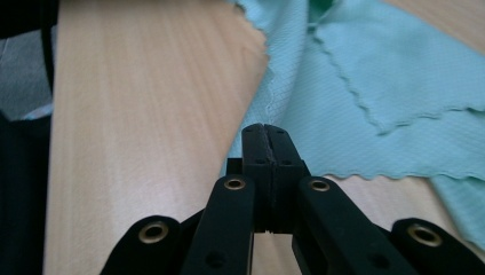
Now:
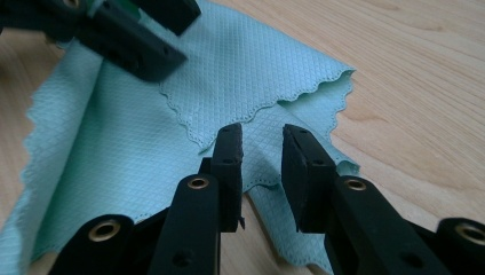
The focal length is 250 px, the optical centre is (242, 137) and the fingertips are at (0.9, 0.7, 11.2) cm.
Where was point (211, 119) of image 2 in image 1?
[393, 108]
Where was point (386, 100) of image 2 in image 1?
out of view
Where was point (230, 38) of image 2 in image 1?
[413, 42]
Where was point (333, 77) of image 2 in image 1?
out of view
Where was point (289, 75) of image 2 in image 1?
[479, 86]
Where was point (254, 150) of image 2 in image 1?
[438, 145]
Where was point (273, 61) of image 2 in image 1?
[461, 70]
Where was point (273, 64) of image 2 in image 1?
[461, 73]
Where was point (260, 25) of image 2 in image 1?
[446, 36]
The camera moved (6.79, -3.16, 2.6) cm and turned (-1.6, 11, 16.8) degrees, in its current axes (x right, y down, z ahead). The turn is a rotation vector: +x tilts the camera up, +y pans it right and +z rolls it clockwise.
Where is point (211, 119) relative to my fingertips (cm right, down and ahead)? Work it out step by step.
Match in image 1: (393, 108)
Lens distortion: small
Corrected for the turn = (393, 108) rotated by (1.6, -11, -16.8) degrees = (321, 71)
Parallax in x = 321 - 211 = 110 px
Pixels from centre = 321 - 242 = 79 px
Depth = (focal length · move right - pixels from centre · move ahead) / parallax = (250 · 6.79 - 79 · 2.6) / 110 = (1697.5 - 205.4) / 110 = 1492.1 / 110 = 13.6 cm
Right of the camera = (x - centre x) · depth / focal length = (211 - 242) · 13.6 / 250 = -1.7 cm
Down from the camera = (y - centre y) · depth / focal length = (119 - 137) · 13.6 / 250 = -1.0 cm
From the fingertips = (right, down, depth) - fingertips = (-1.7, -1.0, 13.6) - (0.9, 0.7, 11.2) = (-2.6, -1.7, 2.4) cm
Would the fingertips close on that exact spot? no
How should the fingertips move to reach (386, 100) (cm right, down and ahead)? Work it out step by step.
Match in image 1: out of view, so can't triangulate
Depth by eye ≈ 14.1 cm
Right of the camera = (x - centre x) · depth / focal length = (386 - 242) · 14.1 / 250 = 8.1 cm
Down from the camera = (y - centre y) · depth / focal length = (100 - 137) · 14.1 / 250 = -2.1 cm
From the fingertips = (right, down, depth) - fingertips = (8.1, -2.1, 14.1) - (0.9, 0.7, 11.2) = (7.2, -2.8, 2.9) cm
Would the fingertips close on that exact spot? no
